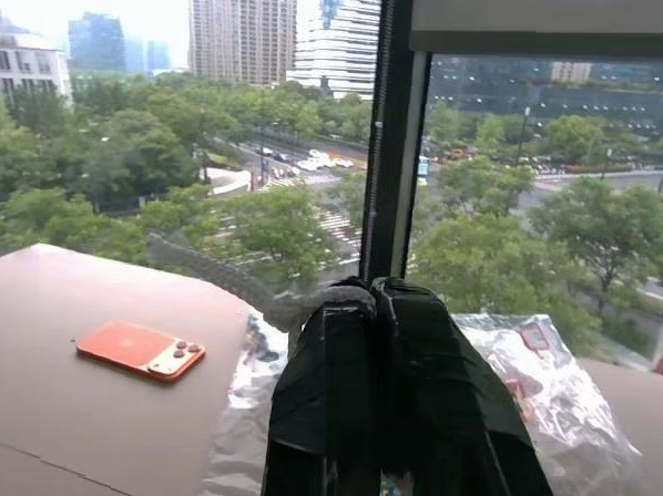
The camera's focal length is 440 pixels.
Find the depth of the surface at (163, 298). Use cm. 63.3 centimeters
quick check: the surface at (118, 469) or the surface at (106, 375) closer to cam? The surface at (118, 469)
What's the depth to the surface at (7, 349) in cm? 50.5 centimeters
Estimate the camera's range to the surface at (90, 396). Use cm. 43.9 centimeters
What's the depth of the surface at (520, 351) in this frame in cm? 46.7 centimeters
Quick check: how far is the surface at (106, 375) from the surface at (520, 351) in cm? 44.5 centimeters
